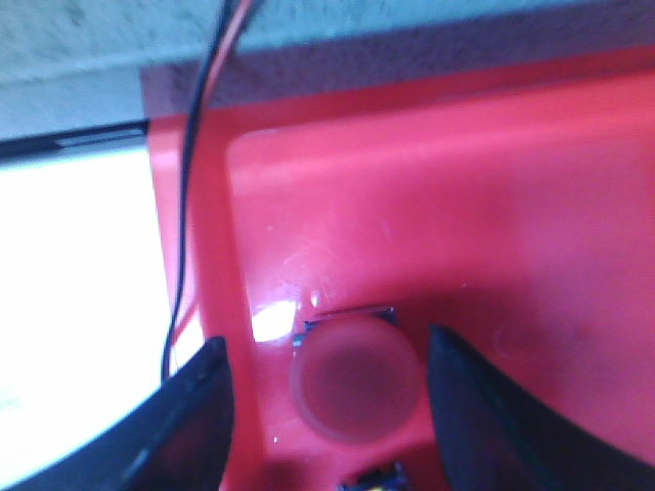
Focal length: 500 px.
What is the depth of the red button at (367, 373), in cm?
14.5
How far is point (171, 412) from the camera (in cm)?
8.1
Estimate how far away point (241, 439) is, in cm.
20.6
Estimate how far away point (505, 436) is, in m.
0.07
